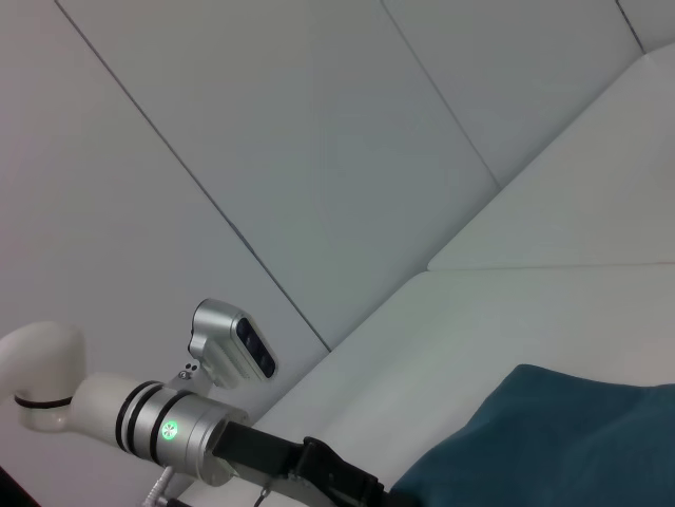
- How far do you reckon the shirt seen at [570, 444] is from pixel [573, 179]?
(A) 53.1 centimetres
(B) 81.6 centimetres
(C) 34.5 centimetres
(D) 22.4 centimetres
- (A)
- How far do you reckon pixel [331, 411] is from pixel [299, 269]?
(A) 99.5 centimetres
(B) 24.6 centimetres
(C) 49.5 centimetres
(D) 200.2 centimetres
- (B)
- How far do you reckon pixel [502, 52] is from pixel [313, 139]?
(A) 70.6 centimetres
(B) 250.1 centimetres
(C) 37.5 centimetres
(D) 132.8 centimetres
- (C)
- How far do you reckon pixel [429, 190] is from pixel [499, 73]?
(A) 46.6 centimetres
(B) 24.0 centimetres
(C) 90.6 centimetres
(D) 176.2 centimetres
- (B)
